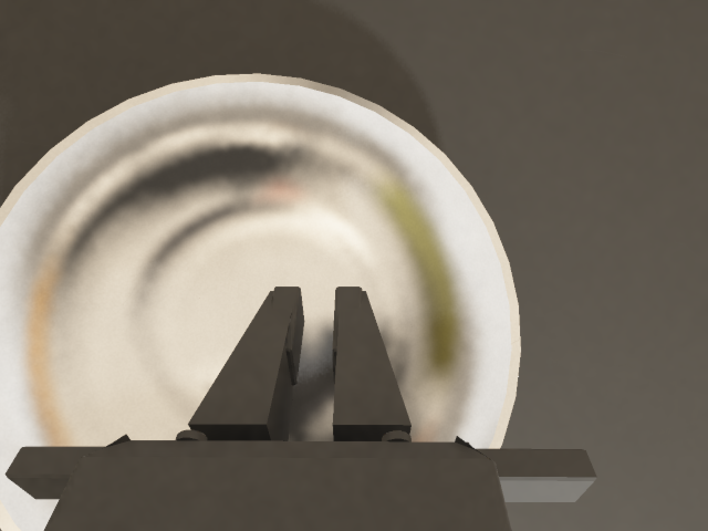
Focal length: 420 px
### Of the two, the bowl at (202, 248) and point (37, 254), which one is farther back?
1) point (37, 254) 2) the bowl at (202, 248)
2

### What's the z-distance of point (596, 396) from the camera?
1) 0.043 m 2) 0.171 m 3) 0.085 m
2

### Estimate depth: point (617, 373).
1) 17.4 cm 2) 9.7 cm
1

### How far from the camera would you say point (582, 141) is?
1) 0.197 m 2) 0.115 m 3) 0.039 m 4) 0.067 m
1

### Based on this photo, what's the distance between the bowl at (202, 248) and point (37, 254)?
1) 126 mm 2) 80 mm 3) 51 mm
3

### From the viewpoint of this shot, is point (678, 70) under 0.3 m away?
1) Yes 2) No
1

